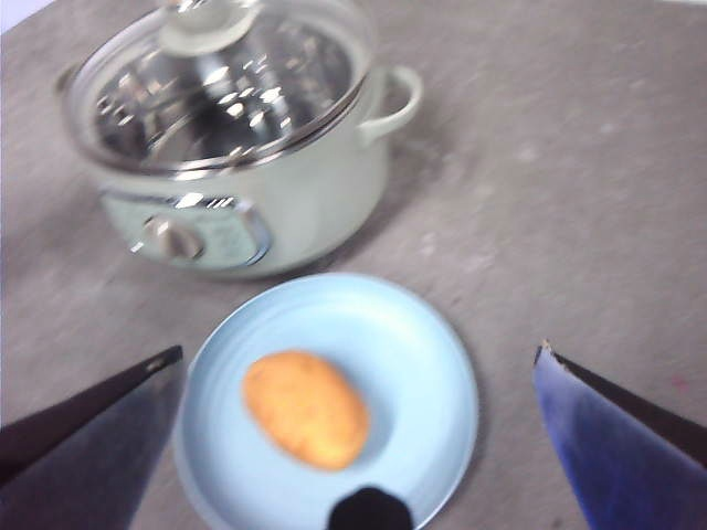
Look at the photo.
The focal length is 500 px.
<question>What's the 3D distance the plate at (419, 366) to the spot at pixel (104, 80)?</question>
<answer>I get 32.2 centimeters.</answer>
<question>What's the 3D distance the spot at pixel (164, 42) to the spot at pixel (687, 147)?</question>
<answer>I get 46.1 centimeters.</answer>
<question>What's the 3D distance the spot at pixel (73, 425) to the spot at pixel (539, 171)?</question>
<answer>I get 45.4 centimeters.</answer>
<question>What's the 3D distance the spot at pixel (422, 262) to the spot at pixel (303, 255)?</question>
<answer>I get 10.3 centimeters.</answer>
